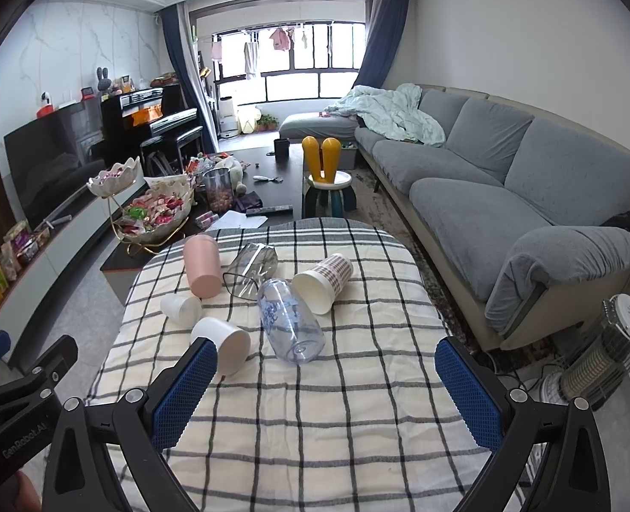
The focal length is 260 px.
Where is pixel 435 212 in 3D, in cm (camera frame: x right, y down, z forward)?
(46.0, -16.8, 92.6)

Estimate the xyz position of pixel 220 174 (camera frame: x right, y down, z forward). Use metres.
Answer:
(-0.337, -0.292, 0.864)

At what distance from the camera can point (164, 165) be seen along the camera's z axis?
2.192m

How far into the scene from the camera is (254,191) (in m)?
0.965

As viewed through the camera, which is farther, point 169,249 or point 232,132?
point 232,132

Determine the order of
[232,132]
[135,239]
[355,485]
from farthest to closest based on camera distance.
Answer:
[232,132] > [135,239] > [355,485]

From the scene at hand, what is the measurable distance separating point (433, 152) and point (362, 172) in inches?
35.63

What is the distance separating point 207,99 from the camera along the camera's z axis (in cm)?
292.0

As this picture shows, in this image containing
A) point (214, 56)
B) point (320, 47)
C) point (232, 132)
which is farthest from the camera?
point (232, 132)

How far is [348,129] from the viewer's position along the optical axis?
2275mm

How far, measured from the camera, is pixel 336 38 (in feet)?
11.191

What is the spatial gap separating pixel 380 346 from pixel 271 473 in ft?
0.751

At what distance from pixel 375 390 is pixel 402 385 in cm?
3.7

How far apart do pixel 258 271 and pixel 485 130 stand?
1.676 m

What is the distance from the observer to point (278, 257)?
484 mm

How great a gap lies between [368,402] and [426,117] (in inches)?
88.67

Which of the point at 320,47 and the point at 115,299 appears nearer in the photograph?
the point at 115,299

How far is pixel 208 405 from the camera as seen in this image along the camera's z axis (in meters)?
0.286

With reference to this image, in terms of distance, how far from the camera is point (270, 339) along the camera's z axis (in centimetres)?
32.5

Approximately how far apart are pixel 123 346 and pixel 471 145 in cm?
194.1

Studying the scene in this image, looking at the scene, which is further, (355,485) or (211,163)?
(211,163)

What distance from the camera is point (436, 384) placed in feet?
0.972

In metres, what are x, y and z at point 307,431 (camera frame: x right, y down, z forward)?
(-0.011, 0.208, 0.262)
